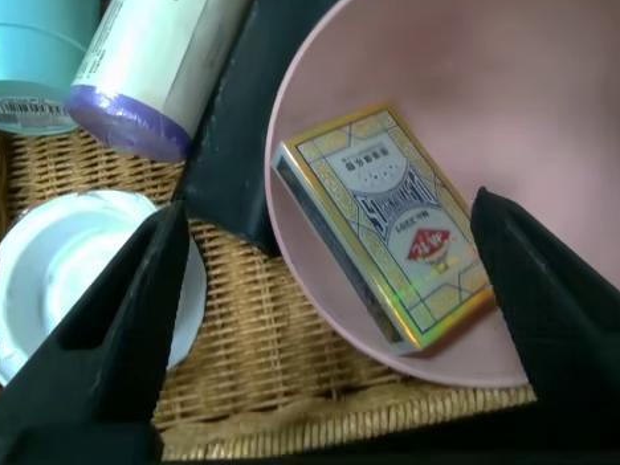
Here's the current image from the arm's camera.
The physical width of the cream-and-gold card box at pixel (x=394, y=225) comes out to 5.7cm.
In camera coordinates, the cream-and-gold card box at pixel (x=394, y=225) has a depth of 17.0cm.
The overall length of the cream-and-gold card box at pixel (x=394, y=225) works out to 9.3cm.
